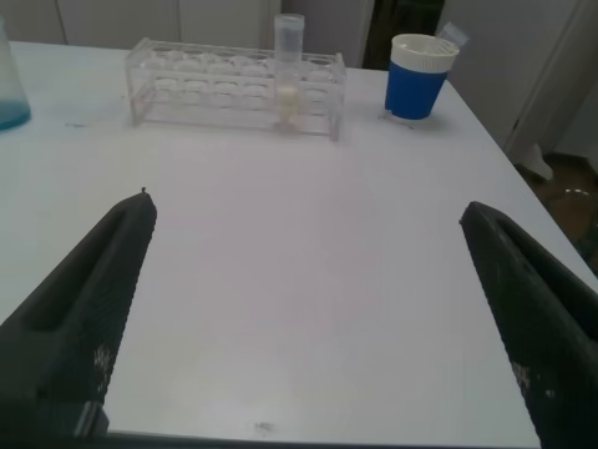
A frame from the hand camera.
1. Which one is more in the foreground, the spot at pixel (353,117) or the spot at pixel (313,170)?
Closer: the spot at pixel (313,170)
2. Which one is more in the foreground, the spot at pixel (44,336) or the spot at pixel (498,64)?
Closer: the spot at pixel (44,336)
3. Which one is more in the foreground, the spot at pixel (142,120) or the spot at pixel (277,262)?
Closer: the spot at pixel (277,262)
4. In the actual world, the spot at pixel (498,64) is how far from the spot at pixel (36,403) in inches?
I'd say 67.4 inches.
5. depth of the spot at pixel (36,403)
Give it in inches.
Close to 2.3 inches.
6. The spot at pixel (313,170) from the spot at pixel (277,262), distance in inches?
The distance is about 5.4 inches.
